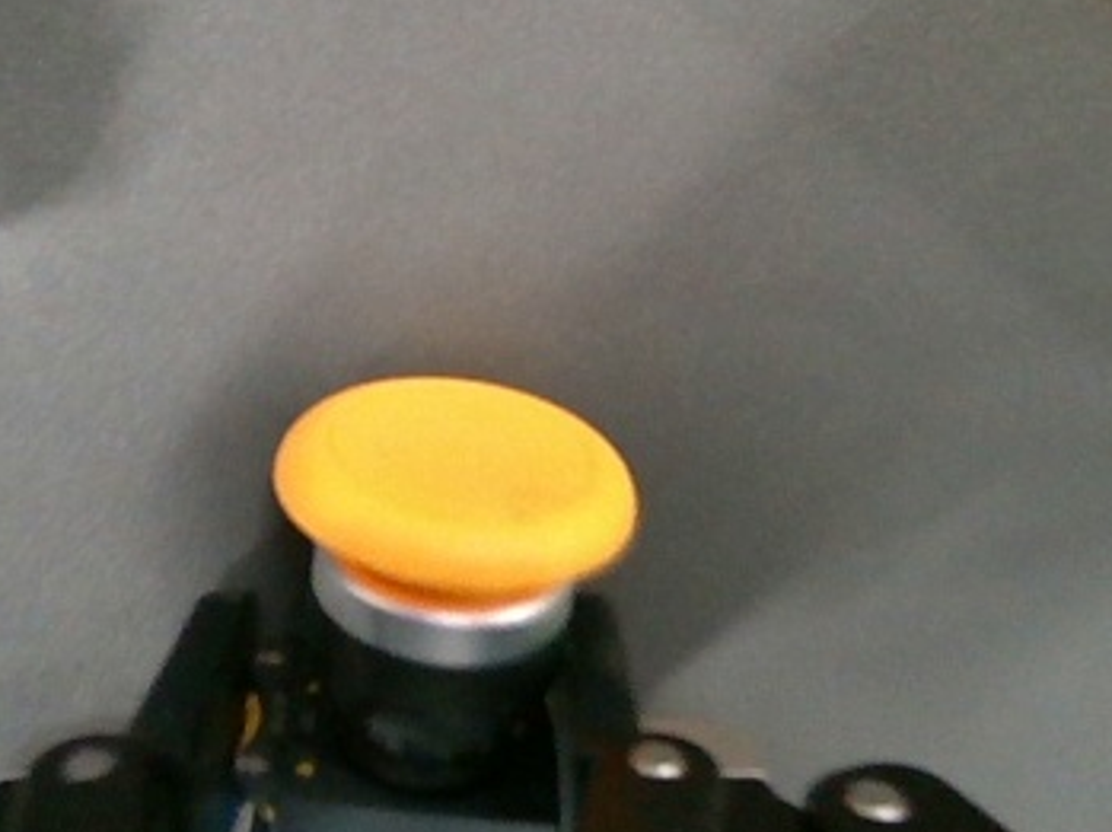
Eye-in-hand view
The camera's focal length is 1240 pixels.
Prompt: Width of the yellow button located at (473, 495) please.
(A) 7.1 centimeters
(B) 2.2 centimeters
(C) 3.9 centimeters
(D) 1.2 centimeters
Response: C

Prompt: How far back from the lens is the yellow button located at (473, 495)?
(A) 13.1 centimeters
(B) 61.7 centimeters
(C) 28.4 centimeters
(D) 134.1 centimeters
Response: A

